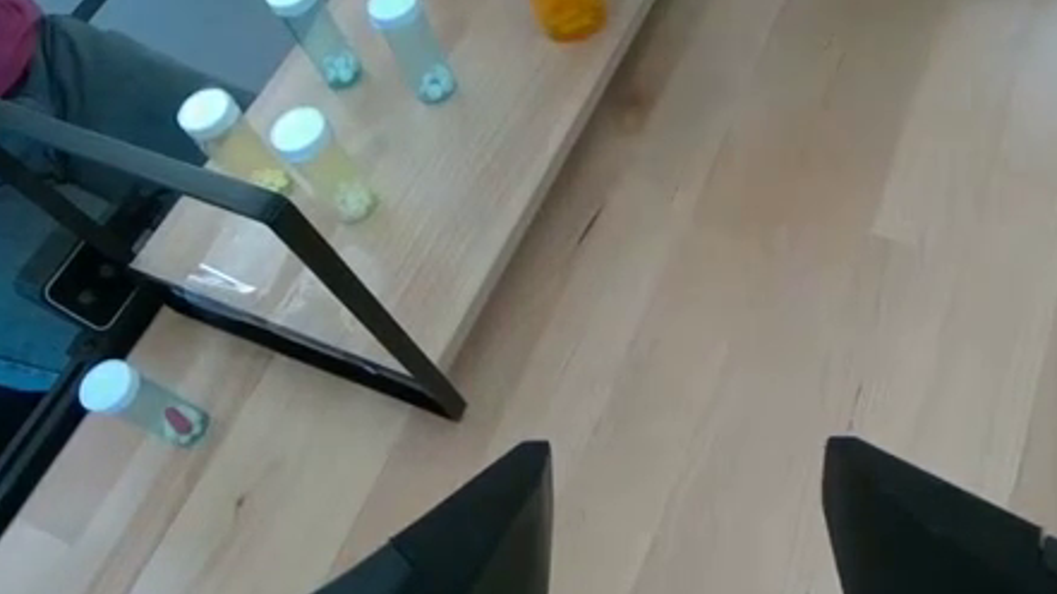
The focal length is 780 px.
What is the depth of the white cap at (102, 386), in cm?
36.4
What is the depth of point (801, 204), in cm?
42.0
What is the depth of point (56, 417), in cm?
43.8
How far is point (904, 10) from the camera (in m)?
0.47
